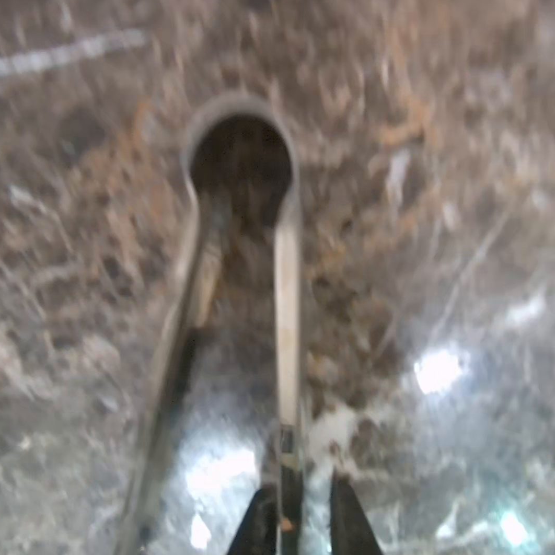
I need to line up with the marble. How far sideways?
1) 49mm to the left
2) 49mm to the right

2

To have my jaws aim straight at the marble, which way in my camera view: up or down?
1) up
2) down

1

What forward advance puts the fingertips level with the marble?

13mm

